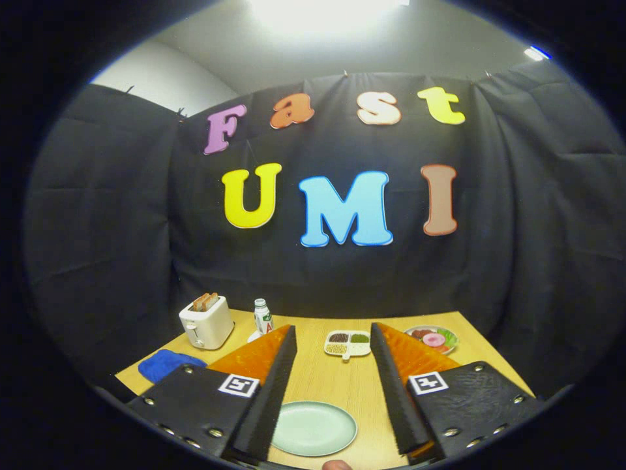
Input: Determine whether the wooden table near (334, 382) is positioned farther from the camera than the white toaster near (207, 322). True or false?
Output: false
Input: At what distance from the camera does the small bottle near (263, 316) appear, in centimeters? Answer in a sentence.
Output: From the viewpoint of this photo, the small bottle near (263, 316) is 65.6cm away.
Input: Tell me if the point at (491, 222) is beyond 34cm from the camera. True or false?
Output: true
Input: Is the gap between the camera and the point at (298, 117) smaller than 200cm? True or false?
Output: true
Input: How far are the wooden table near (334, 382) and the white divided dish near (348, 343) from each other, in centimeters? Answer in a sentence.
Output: The white divided dish near (348, 343) lies at a distance from the wooden table near (334, 382) of about 19.6cm.
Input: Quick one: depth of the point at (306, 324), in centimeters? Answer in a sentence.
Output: The estimated depth of the point at (306, 324) from the camera is 83.8cm.
